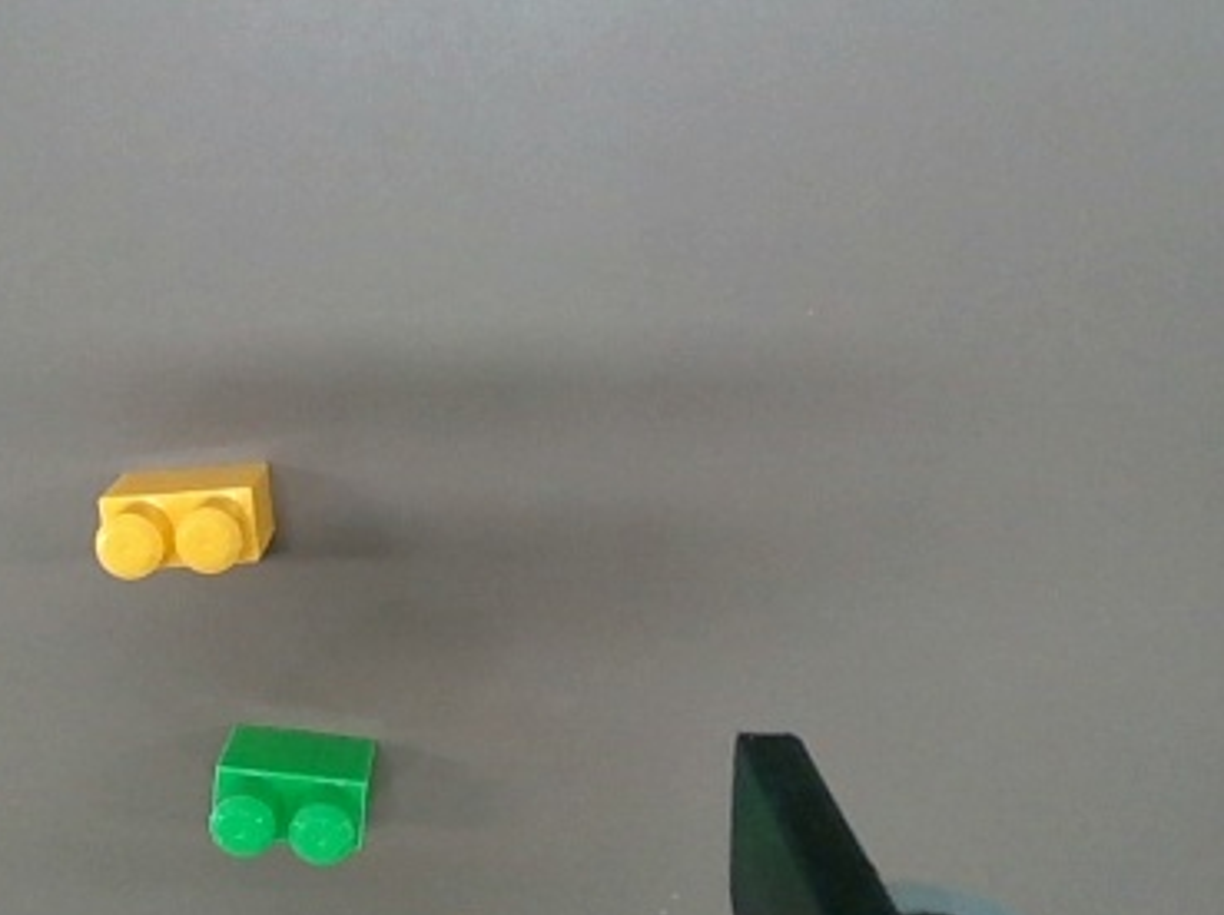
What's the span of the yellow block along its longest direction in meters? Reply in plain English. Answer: The maximum extent of the yellow block is roughly 0.068 metres.
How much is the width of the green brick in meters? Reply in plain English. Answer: The width across the green brick works out to 0.062 metres.
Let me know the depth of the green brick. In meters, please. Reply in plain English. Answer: Looking through the camera, the green brick is about 0.524 metres away.
